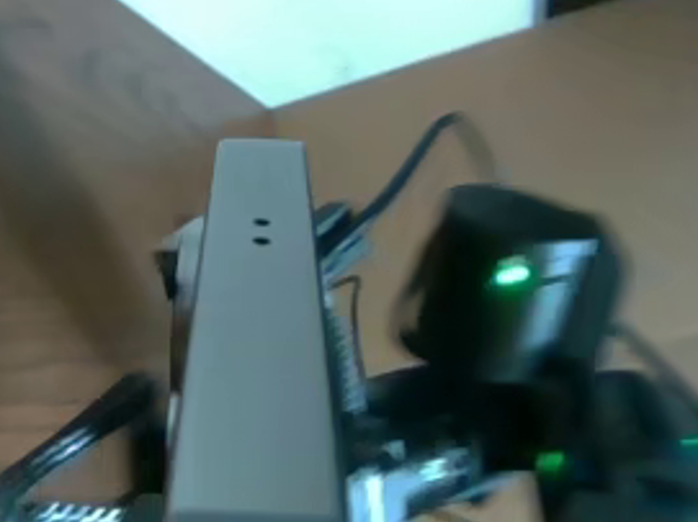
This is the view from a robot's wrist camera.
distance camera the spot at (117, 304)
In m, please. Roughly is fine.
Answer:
0.57
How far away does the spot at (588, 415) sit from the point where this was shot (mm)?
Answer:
325
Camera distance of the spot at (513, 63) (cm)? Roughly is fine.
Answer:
106
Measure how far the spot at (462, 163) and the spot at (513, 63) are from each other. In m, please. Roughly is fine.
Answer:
0.14
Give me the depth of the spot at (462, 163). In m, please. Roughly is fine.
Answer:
1.07
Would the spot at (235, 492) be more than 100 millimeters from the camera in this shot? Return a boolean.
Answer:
false
